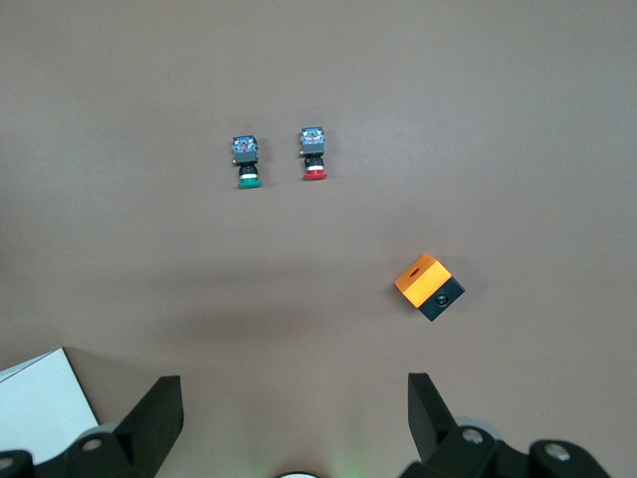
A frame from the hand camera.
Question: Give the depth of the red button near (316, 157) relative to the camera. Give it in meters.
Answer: 0.609 m

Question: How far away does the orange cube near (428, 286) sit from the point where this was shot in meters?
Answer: 0.577 m

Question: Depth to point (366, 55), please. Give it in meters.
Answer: 0.608 m

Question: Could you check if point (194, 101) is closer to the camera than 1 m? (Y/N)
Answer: Y

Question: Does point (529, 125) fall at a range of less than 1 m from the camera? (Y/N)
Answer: Y

